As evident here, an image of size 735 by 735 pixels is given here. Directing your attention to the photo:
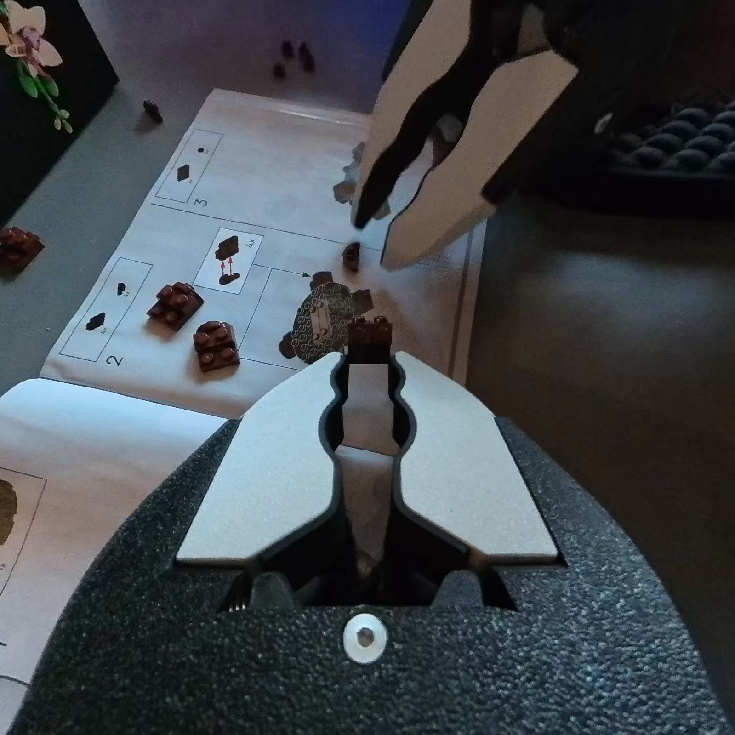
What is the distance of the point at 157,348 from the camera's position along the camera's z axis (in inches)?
6.45

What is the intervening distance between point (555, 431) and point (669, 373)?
6.3 centimetres

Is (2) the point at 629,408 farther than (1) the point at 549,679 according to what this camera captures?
Yes

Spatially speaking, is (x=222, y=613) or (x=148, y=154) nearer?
(x=222, y=613)

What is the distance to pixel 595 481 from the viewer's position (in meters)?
0.147

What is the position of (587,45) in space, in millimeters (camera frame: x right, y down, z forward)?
(63, -93, 111)

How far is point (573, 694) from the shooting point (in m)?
0.043

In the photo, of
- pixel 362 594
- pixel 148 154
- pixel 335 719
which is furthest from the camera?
pixel 148 154

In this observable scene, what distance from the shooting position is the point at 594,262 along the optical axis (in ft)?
0.628

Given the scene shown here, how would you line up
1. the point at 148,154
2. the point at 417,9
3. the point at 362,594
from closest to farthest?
the point at 362,594 < the point at 417,9 < the point at 148,154

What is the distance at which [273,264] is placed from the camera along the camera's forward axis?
18.5cm

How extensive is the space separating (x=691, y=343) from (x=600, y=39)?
134 mm

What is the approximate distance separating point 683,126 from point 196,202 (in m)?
0.263

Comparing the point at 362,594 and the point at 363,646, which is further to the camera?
the point at 362,594

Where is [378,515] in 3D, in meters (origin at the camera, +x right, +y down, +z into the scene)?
(0.004, 0.056, 0.137)

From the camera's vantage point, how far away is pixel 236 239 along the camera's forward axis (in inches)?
7.50

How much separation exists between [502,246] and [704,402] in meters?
0.114

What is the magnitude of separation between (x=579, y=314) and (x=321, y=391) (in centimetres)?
14.0

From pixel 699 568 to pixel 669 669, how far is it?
0.408 feet

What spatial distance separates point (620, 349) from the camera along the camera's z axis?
172 mm

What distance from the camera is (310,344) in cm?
16.7

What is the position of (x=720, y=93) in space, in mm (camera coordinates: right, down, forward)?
(131, -103, 144)

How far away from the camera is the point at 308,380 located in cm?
10.9
